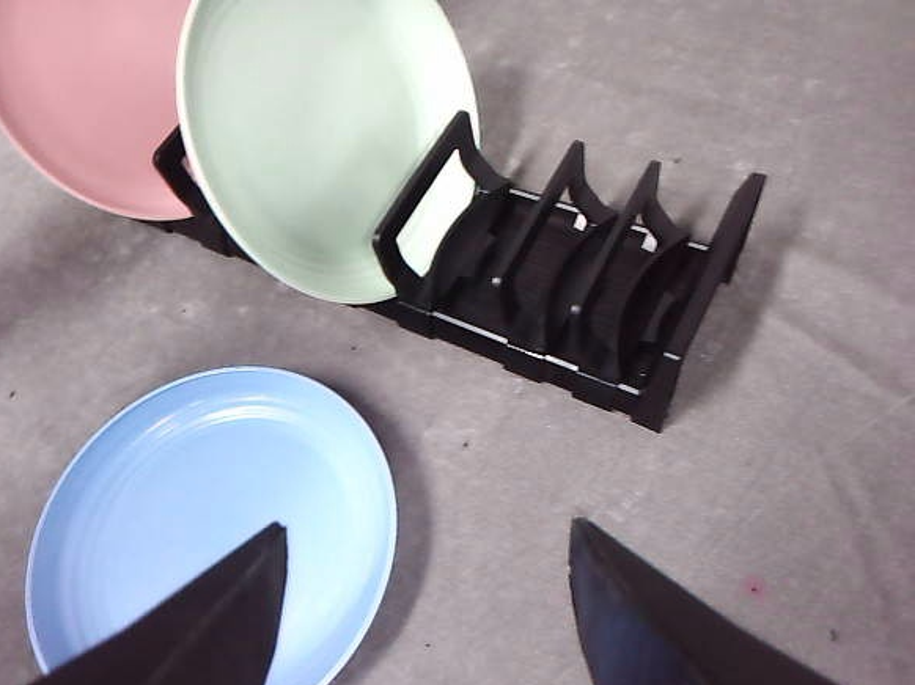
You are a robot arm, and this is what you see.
To place the green plate at [315, 102] at the black rack at [580, 294], which direction across the image would it travel, left or right? -> right
The black rack at [580, 294] is the goal: which vertical direction on screen gets the green plate at [315, 102] there? -> down
In which horizontal direction in the image must the pink plate at [74, 71] be moved to line up with the gripper? -> right
Name the horizontal side of the gripper, as seen in the picture, where the blue plate at [225, 454] is. -> left
To bring the blue plate at [225, 454] over to the pink plate at [74, 71], does the robot need to move it down or up in the image? -> up
